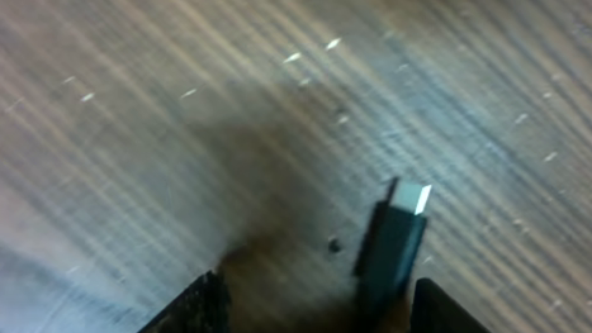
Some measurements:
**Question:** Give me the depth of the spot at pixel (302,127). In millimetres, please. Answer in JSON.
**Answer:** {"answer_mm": 103}

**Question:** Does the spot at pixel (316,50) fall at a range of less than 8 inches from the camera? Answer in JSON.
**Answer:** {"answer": true}

